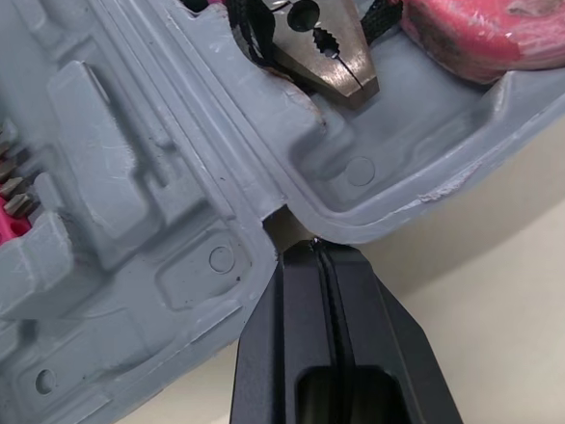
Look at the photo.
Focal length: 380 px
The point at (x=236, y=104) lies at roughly 10.7 centimeters from the camera.
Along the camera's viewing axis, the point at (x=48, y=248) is 10.9 centimeters out.
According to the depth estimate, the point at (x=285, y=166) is 9.9 centimeters from the camera.
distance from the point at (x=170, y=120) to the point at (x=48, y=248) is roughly 5.2 centimeters
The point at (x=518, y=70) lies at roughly 8.9 centimeters from the camera.
